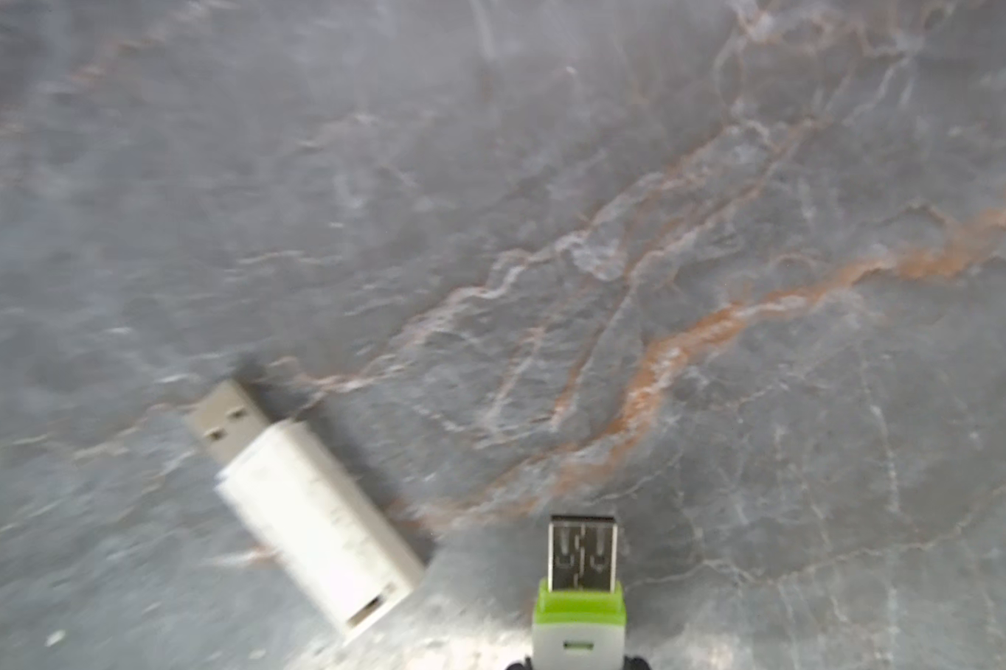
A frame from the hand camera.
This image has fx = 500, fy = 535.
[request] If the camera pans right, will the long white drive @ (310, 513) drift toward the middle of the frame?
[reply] no
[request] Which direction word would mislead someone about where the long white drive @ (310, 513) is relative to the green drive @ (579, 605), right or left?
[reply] right
